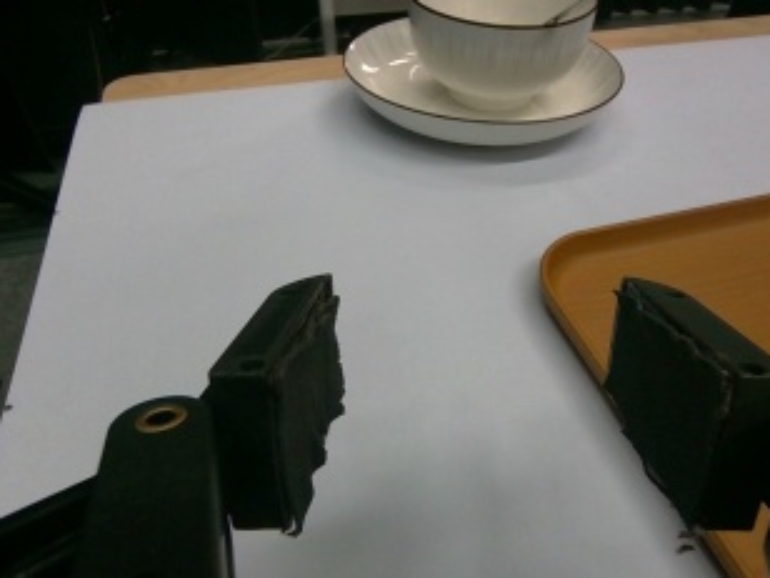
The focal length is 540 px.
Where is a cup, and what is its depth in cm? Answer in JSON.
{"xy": [501, 43], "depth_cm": 29.4}
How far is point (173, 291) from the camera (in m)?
0.241
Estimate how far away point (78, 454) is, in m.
0.184
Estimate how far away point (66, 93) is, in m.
1.192
